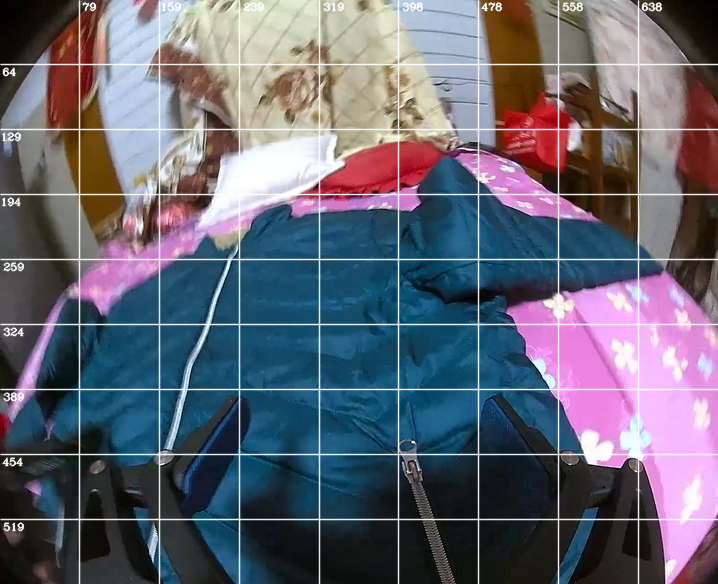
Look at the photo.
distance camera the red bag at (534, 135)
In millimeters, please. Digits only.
734
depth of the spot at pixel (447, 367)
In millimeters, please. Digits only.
176
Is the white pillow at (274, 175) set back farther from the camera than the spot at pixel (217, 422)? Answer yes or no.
Yes
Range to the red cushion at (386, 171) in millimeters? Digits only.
591
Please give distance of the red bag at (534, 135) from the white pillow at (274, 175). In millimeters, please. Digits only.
958
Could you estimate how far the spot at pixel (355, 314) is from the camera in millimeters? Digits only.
237
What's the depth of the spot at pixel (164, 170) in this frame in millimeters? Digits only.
702
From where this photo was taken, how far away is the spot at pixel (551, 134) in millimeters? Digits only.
690
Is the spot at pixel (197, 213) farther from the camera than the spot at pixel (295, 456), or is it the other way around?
spot at pixel (197, 213)
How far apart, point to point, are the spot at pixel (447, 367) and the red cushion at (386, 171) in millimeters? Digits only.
564
